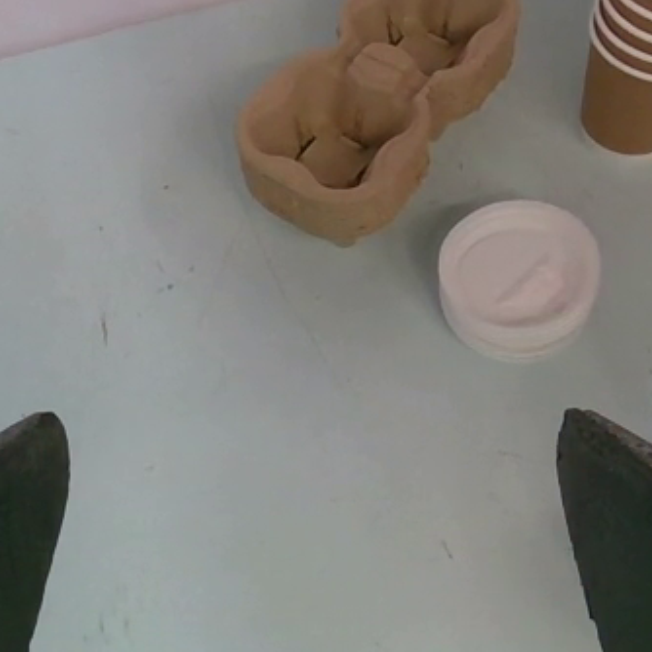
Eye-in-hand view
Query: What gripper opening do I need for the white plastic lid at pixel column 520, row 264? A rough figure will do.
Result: 4 in
